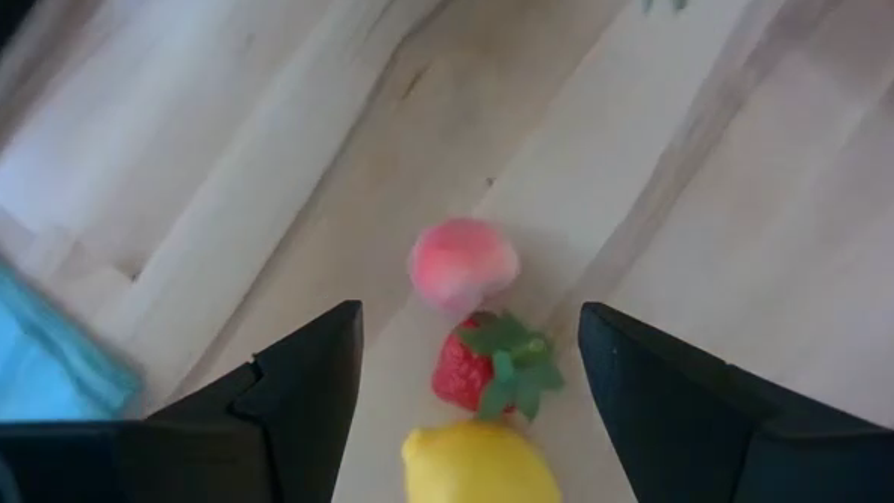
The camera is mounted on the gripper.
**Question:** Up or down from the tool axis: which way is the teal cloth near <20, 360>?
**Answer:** down

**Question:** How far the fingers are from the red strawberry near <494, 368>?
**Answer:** 4.5 centimetres

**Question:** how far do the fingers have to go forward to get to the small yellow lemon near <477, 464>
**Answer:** 1.7 centimetres

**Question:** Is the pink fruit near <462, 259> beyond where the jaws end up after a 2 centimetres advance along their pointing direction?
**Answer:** yep

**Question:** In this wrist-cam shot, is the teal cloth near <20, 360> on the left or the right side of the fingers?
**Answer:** left

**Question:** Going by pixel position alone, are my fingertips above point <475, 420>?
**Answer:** yep

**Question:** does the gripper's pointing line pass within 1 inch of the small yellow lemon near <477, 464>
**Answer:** nope

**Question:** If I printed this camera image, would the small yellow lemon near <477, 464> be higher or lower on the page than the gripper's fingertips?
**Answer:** lower

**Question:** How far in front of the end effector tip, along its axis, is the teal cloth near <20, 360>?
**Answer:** 6.0 centimetres

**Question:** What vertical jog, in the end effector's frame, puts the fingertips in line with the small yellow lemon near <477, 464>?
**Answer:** 5.9 centimetres down

